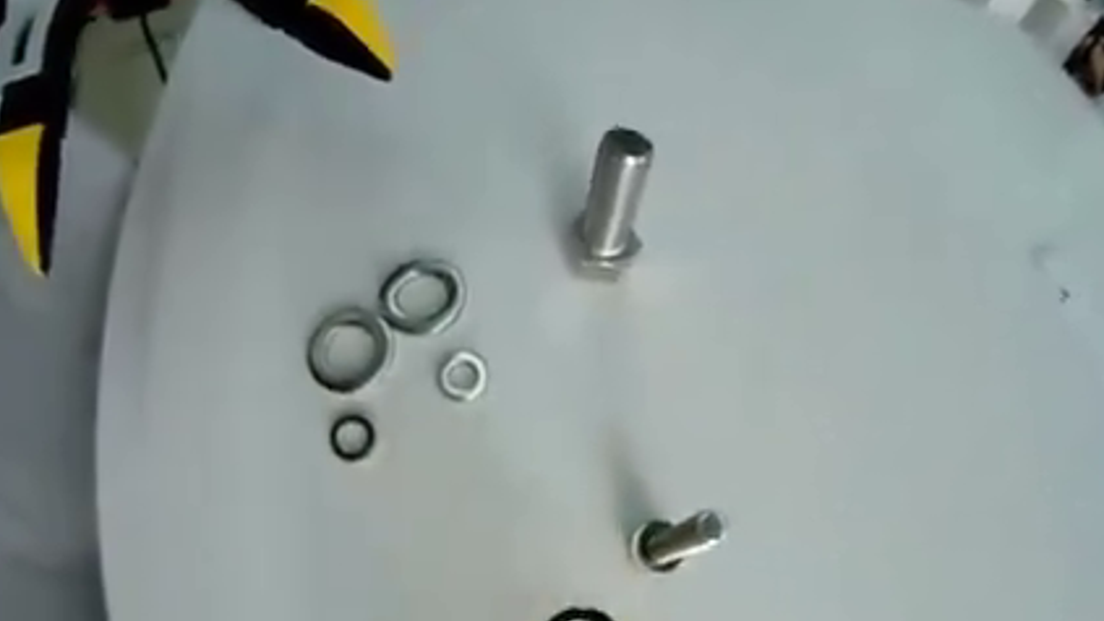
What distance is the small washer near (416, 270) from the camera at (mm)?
222 mm
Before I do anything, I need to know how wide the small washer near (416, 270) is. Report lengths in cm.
3.5 cm
